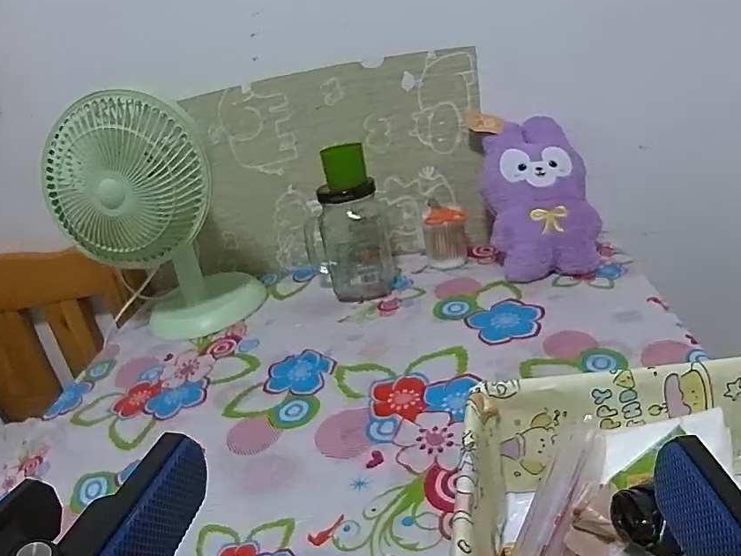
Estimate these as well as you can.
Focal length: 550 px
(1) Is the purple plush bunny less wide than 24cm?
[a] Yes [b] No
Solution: a
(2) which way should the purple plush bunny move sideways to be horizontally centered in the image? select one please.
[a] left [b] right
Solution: a
